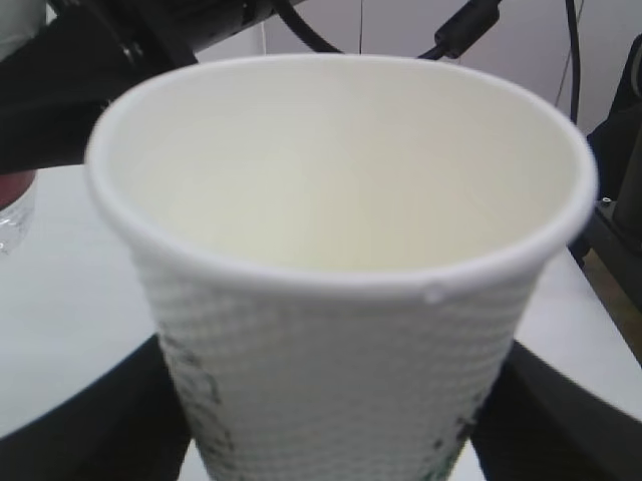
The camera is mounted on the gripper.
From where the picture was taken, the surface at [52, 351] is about thirty-four centimetres away.
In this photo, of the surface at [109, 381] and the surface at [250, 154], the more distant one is the surface at [250, 154].
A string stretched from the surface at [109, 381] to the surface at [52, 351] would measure thirty centimetres.
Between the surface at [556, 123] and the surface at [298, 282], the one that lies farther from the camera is the surface at [556, 123].
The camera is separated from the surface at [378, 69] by eleven centimetres.
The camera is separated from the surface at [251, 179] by twelve centimetres.
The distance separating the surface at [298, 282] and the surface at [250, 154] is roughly six centimetres.
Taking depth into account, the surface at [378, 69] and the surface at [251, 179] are four centimetres apart.
